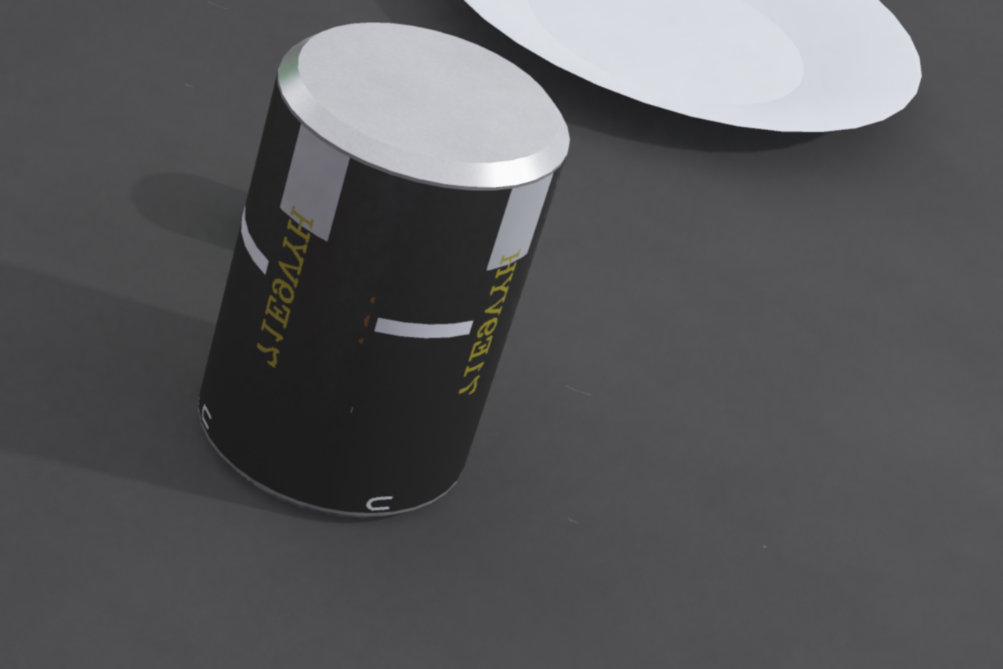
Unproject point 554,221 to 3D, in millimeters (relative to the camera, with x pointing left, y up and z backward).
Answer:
(-17, 37, -749)

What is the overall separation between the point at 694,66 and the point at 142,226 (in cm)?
26.6

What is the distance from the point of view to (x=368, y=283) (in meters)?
0.550

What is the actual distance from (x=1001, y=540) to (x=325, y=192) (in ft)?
0.800

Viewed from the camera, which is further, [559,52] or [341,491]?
[559,52]

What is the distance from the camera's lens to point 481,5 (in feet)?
2.713

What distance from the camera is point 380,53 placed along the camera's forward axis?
0.571m

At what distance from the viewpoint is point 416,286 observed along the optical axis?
21.67 inches

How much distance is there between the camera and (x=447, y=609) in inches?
22.66

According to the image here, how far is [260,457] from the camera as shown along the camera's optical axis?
0.585 m

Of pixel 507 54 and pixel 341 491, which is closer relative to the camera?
pixel 341 491

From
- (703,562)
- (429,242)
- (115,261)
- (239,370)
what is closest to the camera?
(429,242)

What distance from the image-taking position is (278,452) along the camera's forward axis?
0.582 m

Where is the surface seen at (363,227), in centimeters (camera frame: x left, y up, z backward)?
(3.3, 2.5, -54.2)

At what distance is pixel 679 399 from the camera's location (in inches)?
26.88

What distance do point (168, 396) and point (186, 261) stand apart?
0.068m

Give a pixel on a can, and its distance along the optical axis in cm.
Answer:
(378, 266), 54.7 cm

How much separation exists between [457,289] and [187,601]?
0.327 ft
